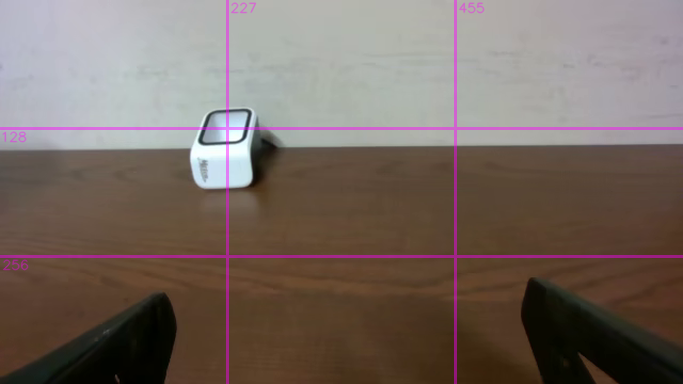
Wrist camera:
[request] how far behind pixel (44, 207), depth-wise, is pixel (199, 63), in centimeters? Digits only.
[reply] 8.4
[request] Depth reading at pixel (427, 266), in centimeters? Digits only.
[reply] 34.3
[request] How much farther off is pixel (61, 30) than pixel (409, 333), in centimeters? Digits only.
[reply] 29.6
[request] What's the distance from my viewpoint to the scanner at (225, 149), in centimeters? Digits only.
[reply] 47.8
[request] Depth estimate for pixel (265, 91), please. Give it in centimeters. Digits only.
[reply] 58.0
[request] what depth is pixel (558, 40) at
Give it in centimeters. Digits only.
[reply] 48.5
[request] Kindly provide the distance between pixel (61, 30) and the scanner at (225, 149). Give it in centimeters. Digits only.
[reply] 38.8
